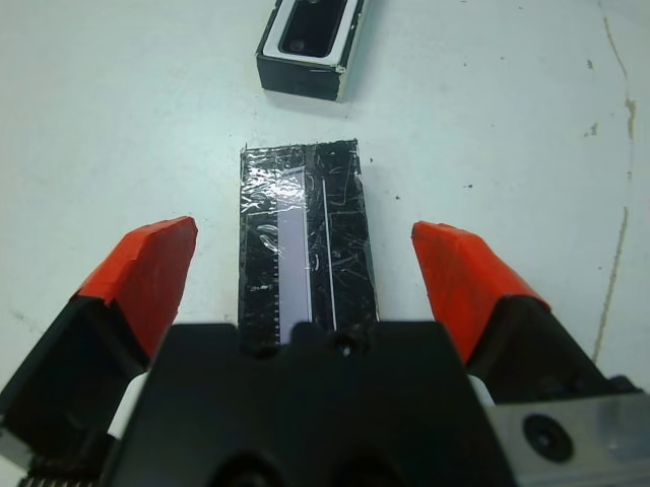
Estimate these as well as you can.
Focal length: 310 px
the surface at 508,36 camera distance (inches) = 7.1
front-most of the surface at 245,314, the surface at 146,207 = surface at 245,314
far object the surface at 443,209 vs the surface at 269,180 = surface at 443,209
the surface at 465,180 observed depth (inches) = 6.1
d(the surface at 508,36, the surface at 443,209) (inches) = 5.0
depth to the surface at 364,292 (inches) = 4.3
